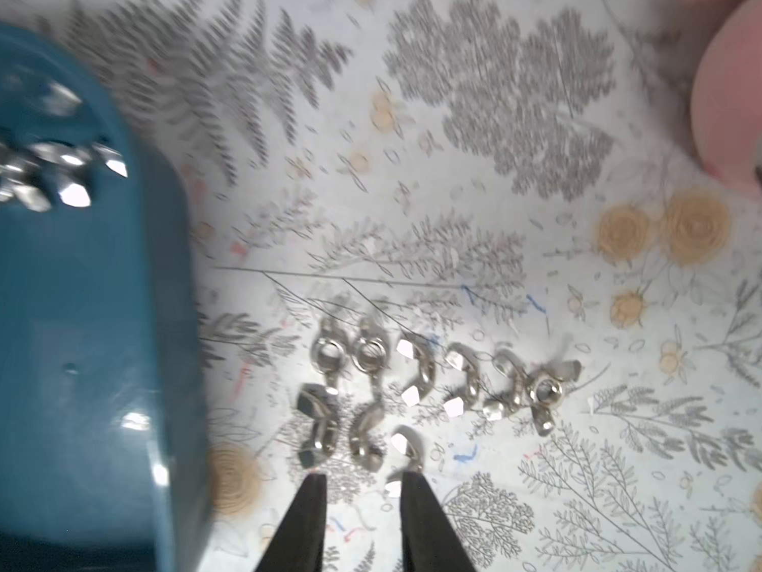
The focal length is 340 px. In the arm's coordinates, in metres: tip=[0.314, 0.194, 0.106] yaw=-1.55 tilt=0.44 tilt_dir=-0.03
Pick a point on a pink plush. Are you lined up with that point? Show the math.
Pink plush: at (740, 98)
Going straight down, the gripper lands at: (360, 391)
Offset right in the picture ≈ 0.148 m
Offset up in the picture ≈ 0.125 m
Picture right, in the arm's axes = (cos(yaw), sin(yaw)) = (cos(-1.55), sin(-1.55)) = (0.021, -1.000)
Picture up, in the arm's axes = (-sin(yaw), cos(yaw)) = (1.000, 0.021)
Move = offset right × picture right + offset up × picture up = 0.148 × (0.021, -1.000) + 0.125 × (1.000, 0.021) = (0.128, -0.145) m
Target = tip + move = (0.314, 0.194) + (0.128, -0.145) = (0.442, 0.049) m
Distance to move = √(0.128² + (-0.145)²) = 0.193 m
Lined up (within 0.02 m)? 0.193 ≥ 0.02, so no
